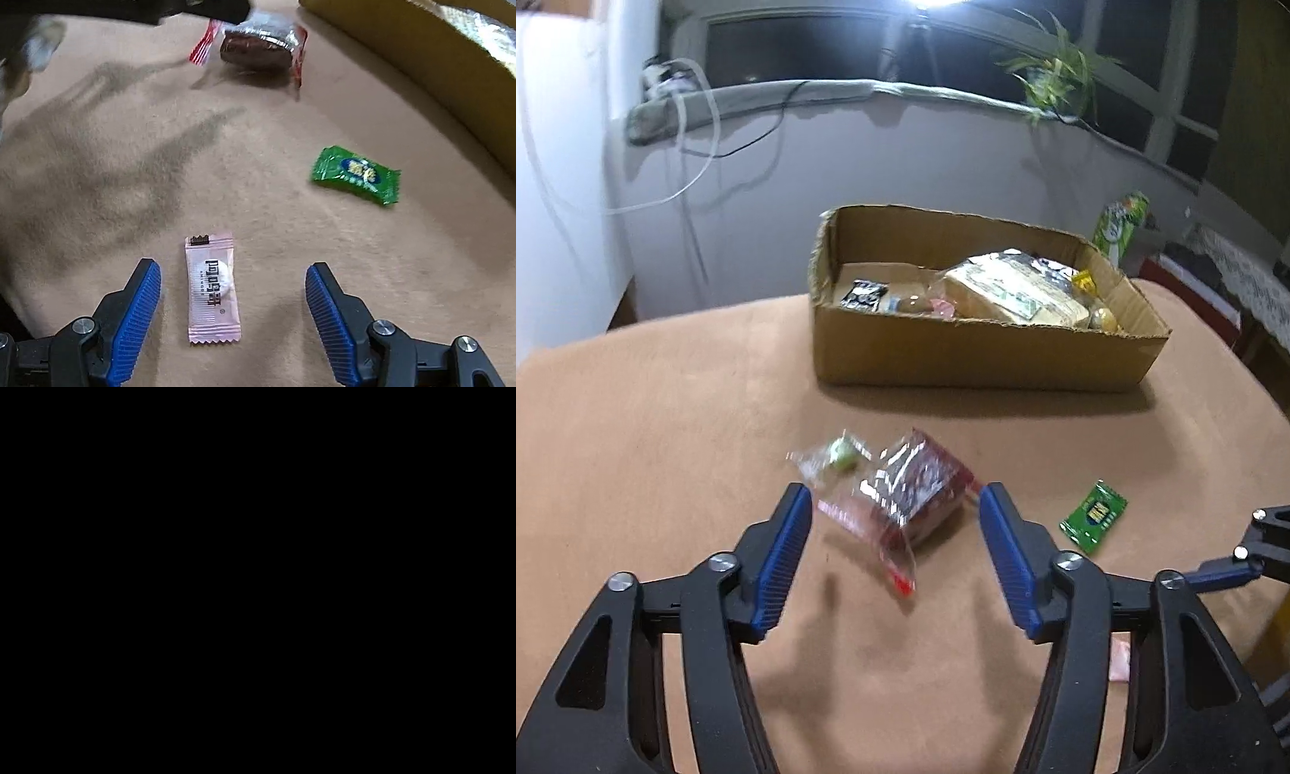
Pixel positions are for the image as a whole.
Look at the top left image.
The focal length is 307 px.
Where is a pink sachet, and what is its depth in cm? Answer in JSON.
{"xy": [212, 290], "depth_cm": 12.7}
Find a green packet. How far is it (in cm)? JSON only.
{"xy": [355, 174], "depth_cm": 14.7}
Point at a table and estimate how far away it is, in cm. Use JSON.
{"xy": [105, 183], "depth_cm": 16.5}
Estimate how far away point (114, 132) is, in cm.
18.3
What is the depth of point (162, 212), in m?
0.15
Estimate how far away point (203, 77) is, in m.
0.20
